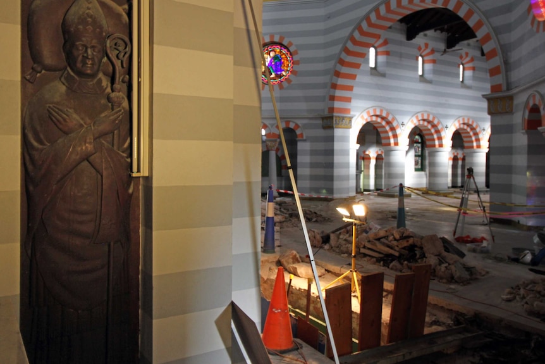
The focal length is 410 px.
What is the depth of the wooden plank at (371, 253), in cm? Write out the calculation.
Opposite edges: (359, 248), (383, 257)
True size: about 38.3 cm
Size in pixels = sqrt((383 - 359)^2 + (257 - 248)^2) = 26 px
Distance from the camera = focal length * true size / size in pixels = 410 * 38.3 / 26 = 604.0 cm
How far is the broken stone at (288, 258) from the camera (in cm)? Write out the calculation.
Opposite edges: (280, 265), (298, 253)
True size: about 29.9 cm
Size in pixels = sqrt((298 - 280)^2 + (265 - 253)^2) = 22 px
Distance from the camera = focal length * true size / size in pixels = 410 * 29.9 / 22 = 557.2 cm
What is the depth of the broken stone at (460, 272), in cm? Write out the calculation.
Opposite edges: (454, 262), (467, 282)
True size: about 30.0 cm
Size in pixels = sqrt((467 - 454)^2 + (282 - 262)^2) = 24 px
Distance from the camera = focal length * true size / size in pixels = 410 * 30.0 / 24 = 512.5 cm
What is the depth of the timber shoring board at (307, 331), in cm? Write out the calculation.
Opposite edges: (298, 316), (318, 349)
True size: about 32.7 cm
Size in pixels = sqrt((318 - 298)^2 + (349 - 316)^2) = 39 px
Distance from the camera = focal length * true size / size in pixels = 410 * 32.7 / 39 = 343.8 cm
